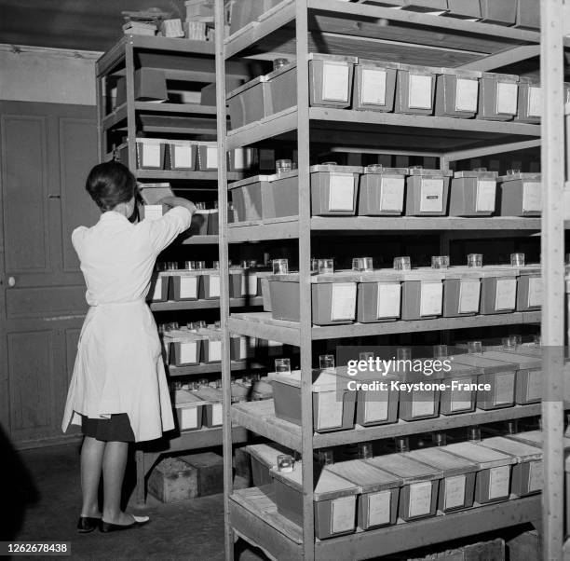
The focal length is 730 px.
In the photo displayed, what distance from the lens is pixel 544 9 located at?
7.57 ft

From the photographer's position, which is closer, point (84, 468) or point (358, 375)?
point (358, 375)

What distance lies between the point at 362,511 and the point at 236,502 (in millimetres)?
686

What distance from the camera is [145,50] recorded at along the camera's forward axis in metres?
4.57

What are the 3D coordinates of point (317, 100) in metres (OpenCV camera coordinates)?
(0.13, -0.71, 2.85)

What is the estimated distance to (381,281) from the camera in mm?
3004

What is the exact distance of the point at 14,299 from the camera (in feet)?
17.7

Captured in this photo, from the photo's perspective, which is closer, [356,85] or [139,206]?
[356,85]

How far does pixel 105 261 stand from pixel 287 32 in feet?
4.89

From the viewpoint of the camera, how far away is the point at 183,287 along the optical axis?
14.8 ft

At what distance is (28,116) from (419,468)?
3905 mm

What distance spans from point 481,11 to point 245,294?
2172mm

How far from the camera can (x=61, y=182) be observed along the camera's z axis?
18.2ft

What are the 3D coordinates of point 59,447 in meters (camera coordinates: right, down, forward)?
(-1.71, 1.27, 5.52)

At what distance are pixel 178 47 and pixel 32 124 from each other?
153cm

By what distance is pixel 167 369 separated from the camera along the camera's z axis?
4.46 m

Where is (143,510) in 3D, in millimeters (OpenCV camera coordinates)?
(-824, 1341, 4246)

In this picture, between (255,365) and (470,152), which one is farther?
(255,365)

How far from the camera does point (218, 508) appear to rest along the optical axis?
4273mm

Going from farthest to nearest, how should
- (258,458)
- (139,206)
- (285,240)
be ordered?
(285,240)
(139,206)
(258,458)

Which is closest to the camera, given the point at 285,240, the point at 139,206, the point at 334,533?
the point at 334,533

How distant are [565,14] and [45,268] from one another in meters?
4.11

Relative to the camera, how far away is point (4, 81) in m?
5.38
